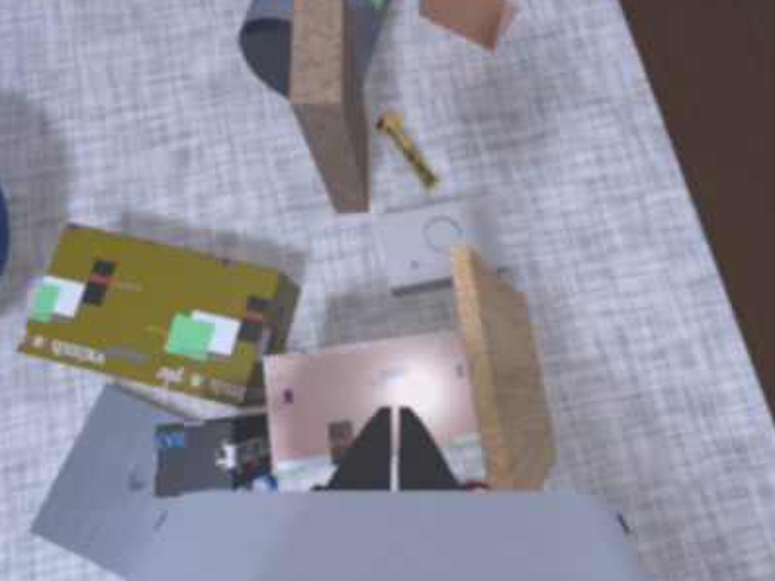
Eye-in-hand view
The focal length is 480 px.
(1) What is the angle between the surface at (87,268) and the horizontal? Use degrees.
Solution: 0
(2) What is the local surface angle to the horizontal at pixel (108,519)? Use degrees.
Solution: 0
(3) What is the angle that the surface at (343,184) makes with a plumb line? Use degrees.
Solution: 0
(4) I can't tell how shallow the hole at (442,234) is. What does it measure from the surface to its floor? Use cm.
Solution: 0.7
